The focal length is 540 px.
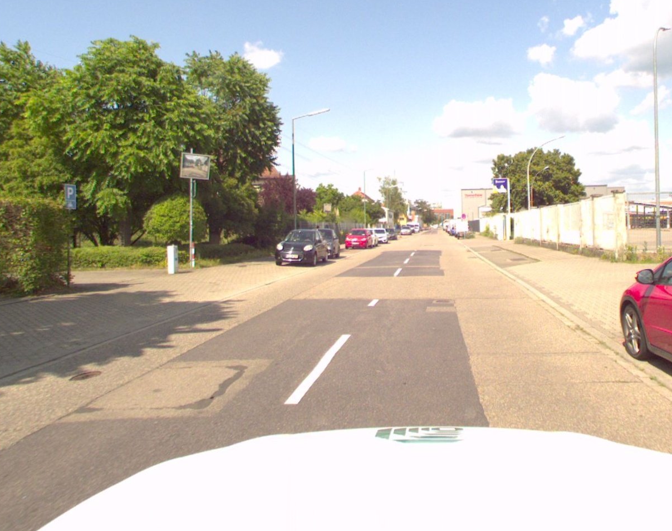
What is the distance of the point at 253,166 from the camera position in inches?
1198

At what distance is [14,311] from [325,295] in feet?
19.3

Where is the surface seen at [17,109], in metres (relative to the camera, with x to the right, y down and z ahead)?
(-13.86, -6.92, 25.73)

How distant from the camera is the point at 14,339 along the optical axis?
344 inches

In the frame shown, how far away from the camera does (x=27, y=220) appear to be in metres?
13.3

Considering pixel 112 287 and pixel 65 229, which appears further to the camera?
pixel 112 287

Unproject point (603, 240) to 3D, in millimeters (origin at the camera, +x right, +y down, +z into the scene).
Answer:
(10067, -895, 19056)

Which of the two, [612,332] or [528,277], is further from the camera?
[528,277]

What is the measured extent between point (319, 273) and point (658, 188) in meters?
11.8

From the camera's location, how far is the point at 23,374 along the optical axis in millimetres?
6672

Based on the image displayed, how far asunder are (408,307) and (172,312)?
4522 mm

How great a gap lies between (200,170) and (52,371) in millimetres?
15233

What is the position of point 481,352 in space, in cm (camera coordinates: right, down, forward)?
(178, 103, 642)

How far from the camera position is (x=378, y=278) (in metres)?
15.8

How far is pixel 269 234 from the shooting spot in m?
33.7

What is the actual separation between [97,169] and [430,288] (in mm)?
16251

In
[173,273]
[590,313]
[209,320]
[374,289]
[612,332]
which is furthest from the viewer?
[173,273]

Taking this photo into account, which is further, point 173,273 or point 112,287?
point 173,273

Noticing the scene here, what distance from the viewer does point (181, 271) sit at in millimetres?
19401

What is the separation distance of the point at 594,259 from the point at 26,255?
16902 millimetres

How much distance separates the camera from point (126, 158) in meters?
21.9

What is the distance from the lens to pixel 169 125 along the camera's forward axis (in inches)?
858

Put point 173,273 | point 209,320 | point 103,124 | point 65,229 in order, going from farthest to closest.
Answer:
point 103,124, point 173,273, point 65,229, point 209,320
